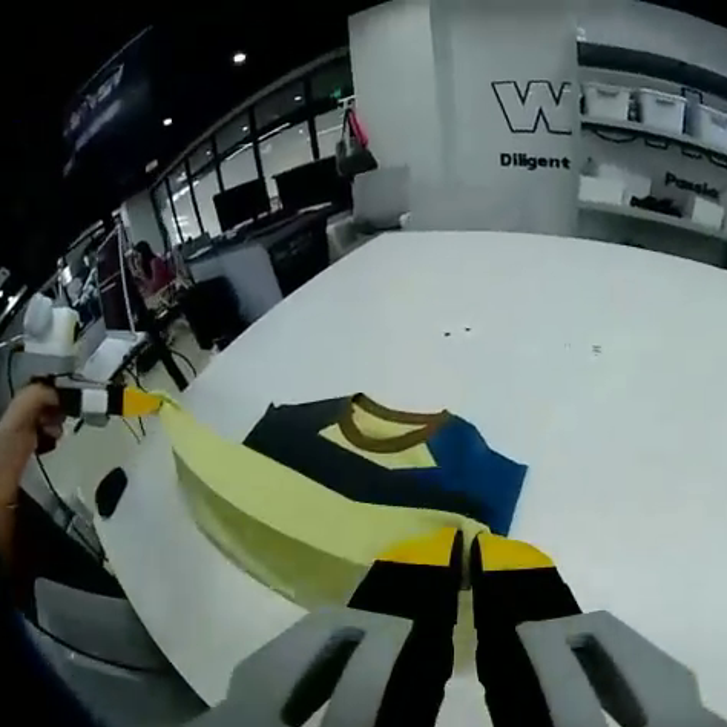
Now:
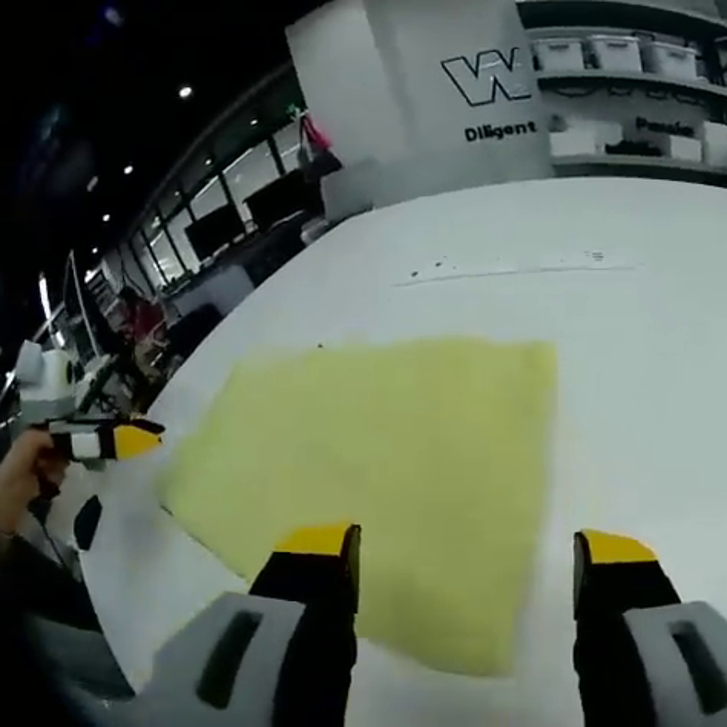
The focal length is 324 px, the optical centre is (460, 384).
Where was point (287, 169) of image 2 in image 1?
[322, 154]
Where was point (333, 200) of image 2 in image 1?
[363, 199]
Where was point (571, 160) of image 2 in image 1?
[596, 206]
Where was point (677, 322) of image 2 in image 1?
[639, 424]
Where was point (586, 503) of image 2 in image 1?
[548, 540]
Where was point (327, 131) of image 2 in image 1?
[368, 126]
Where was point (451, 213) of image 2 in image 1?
[481, 264]
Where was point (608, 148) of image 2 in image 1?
[633, 200]
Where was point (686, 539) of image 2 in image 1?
[603, 571]
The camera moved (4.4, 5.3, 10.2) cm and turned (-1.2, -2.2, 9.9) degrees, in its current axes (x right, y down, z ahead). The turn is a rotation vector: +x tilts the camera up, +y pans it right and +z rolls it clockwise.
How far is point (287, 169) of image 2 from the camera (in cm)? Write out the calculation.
In image 1: (322, 154)
Lens distortion: too large to triangulate
Estimated depth ~ 255.8 cm
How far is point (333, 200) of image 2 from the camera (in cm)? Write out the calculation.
In image 1: (363, 199)
Lens distortion: too large to triangulate
Estimated depth ~ 189.2 cm
